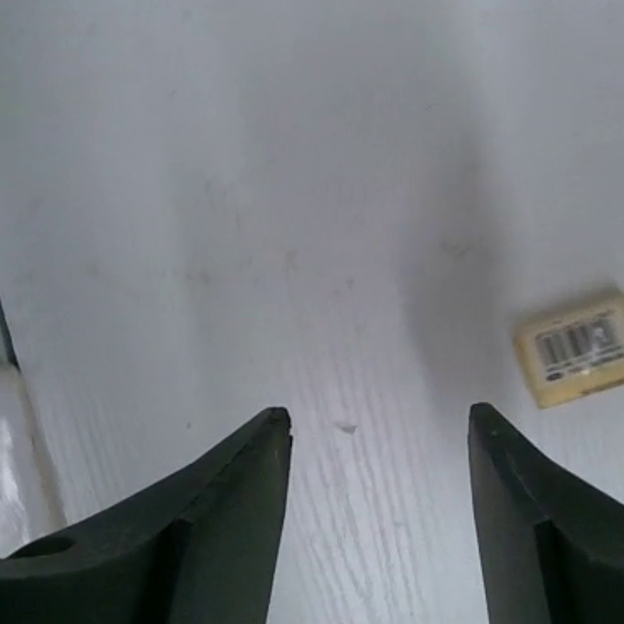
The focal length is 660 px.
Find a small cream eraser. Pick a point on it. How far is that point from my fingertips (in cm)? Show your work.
Where the fingertips would meet: at (378, 420), depth ≈ 14.9 cm
Small cream eraser: at (578, 351), depth ≈ 18.4 cm
Forward = object depth − fingertip depth = 18.4 − 14.9 = 3.5 cm
Right of the fingertips ≈ 5.4 cm
Down from the fingertips ≈ -1.5 cm
Total distance = √(forward² + right² + down²) = √(3.5² + 5.4² + (-1.5)²) = 6.6 cm
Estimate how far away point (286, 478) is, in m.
0.15
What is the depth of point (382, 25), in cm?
18.5
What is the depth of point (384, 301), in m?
0.20
